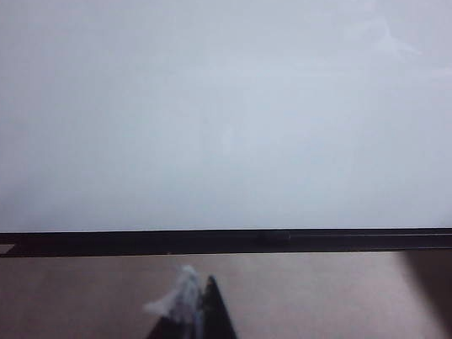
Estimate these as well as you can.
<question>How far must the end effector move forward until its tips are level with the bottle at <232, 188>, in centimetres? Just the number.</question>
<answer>not found</answer>
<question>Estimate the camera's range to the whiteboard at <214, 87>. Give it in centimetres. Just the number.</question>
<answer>39.2</answer>
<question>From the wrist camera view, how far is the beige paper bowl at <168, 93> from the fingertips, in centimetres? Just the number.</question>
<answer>not in frame</answer>
